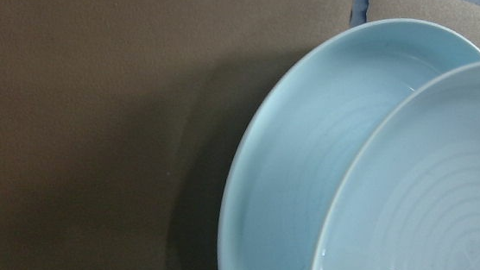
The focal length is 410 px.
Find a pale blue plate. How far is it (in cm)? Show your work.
Pixel: (307, 130)
Endpoints: (219, 266), (423, 22)
Size in pixels = sqrt((423 - 219)^2 + (266 - 22)^2) = 318 px
Real size ≈ 13.9 cm
Depth = focal length * real size / size in pixels = 410 * 13.9 / 318 = 17.9 cm
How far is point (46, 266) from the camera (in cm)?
14.4
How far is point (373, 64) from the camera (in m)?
0.191
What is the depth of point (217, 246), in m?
0.168
